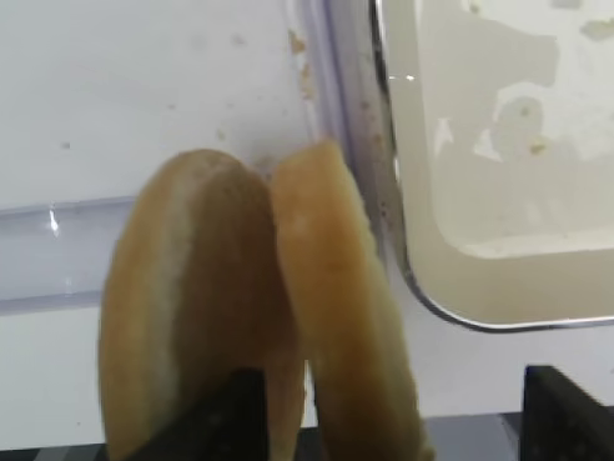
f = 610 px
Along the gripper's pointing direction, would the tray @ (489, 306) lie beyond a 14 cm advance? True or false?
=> False.
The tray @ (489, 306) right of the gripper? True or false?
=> True.
